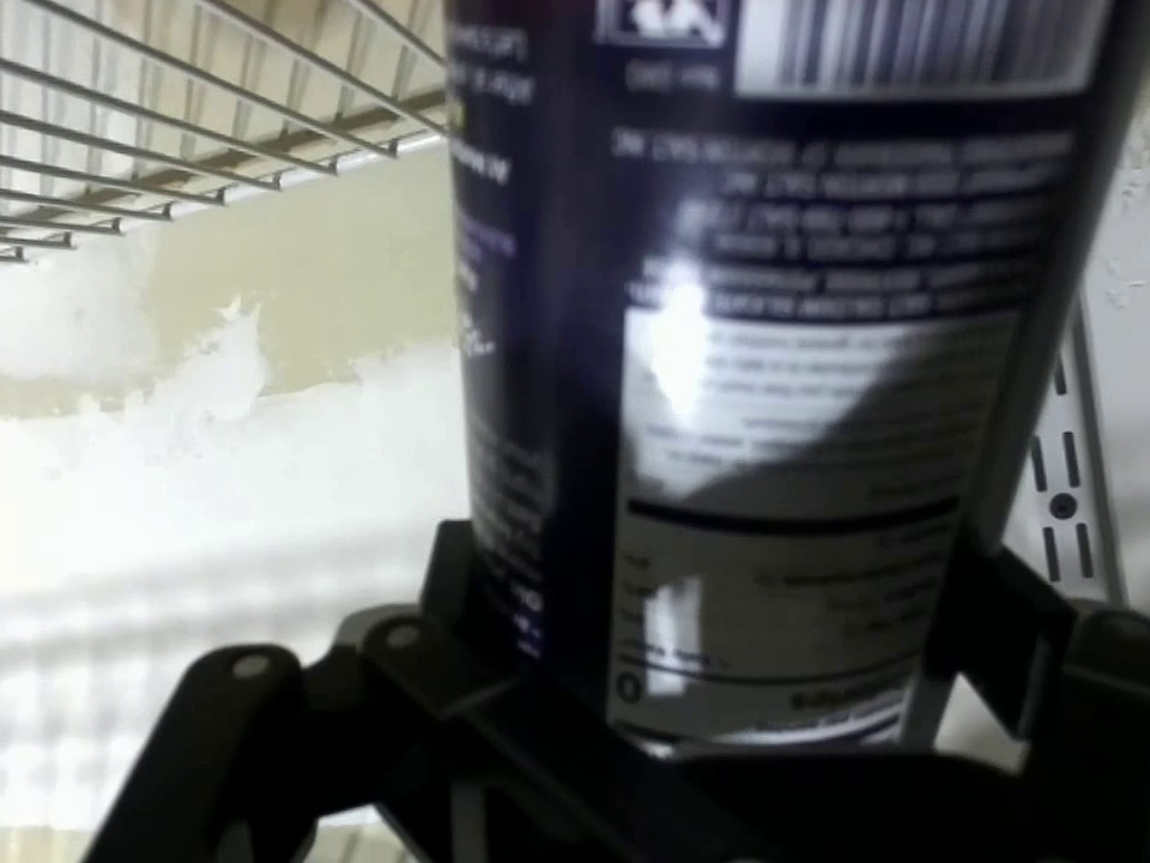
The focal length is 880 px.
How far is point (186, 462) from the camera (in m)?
0.404
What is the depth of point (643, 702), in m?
0.115
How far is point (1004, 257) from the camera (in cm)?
9.0
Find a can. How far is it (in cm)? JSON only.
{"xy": [780, 183], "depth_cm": 8.3}
